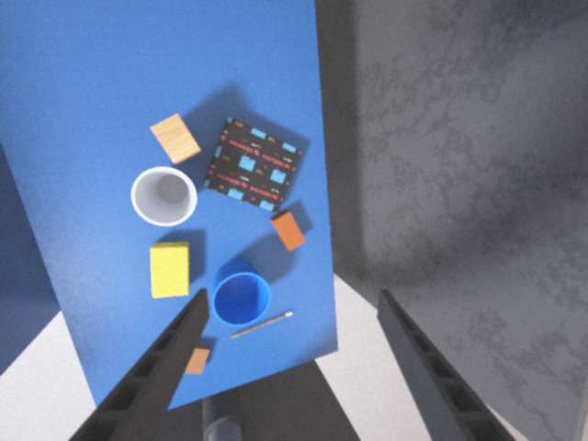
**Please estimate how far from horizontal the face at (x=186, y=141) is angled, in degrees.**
0

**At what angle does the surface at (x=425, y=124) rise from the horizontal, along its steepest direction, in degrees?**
90

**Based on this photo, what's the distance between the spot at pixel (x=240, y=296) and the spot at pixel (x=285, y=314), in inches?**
4

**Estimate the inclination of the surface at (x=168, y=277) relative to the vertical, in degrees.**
90

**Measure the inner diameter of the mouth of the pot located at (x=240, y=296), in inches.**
4

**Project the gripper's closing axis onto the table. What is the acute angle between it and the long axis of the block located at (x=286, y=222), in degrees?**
62

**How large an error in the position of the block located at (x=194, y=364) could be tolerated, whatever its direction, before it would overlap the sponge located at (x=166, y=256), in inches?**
5

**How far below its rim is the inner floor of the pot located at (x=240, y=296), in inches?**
3

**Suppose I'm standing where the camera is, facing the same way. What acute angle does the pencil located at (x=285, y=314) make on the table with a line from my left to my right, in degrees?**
13

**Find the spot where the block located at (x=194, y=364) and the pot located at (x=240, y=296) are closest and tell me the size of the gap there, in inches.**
4

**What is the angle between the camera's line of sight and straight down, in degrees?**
22

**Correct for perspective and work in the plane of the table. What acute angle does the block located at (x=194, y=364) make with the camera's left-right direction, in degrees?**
70

